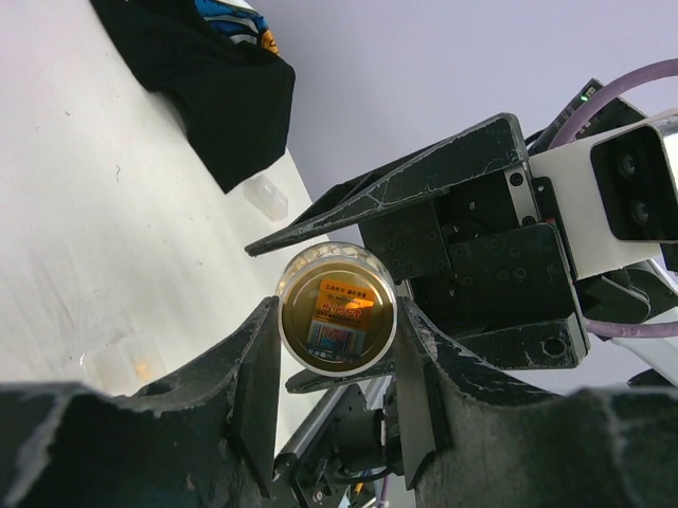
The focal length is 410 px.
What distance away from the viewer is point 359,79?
708mm

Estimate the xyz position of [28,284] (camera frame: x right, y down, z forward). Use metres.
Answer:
(-0.208, 0.020, 0.268)

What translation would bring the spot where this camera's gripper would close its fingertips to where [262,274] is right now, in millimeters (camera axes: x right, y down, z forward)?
(-98, 7, 353)

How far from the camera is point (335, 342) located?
0.435 feet

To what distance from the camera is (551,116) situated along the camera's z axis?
62.3 centimetres

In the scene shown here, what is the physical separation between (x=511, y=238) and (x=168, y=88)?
15.79 inches

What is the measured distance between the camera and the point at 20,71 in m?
0.321

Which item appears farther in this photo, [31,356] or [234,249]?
[234,249]

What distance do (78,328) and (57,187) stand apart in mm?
111

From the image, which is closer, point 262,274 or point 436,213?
point 436,213

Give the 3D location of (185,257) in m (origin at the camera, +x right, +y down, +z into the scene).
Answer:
(-0.155, 0.004, 0.401)

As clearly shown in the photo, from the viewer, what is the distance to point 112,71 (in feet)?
1.343

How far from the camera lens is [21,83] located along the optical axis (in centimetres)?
31.8

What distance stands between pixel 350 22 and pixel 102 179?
52.1 cm

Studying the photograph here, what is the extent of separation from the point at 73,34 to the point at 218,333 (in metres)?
0.313

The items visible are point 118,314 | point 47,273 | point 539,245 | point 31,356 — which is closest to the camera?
point 539,245

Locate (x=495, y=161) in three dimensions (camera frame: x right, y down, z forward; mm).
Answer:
(60, -37, 164)

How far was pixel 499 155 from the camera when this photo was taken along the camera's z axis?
163 millimetres

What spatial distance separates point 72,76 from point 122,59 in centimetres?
8.0

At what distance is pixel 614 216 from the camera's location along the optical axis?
16.7 cm

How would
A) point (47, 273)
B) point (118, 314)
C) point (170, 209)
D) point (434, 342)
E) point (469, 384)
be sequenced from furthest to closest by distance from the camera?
1. point (170, 209)
2. point (118, 314)
3. point (47, 273)
4. point (434, 342)
5. point (469, 384)

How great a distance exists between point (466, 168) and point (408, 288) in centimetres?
6.7

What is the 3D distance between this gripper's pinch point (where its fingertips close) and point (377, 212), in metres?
0.046

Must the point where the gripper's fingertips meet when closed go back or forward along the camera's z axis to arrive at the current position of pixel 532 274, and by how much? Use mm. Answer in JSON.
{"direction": "forward", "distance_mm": 23}

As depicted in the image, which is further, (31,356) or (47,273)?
(47,273)

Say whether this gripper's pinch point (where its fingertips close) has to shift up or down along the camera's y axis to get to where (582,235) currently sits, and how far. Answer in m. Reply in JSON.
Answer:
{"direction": "up", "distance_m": 0.027}

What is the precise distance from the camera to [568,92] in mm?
610
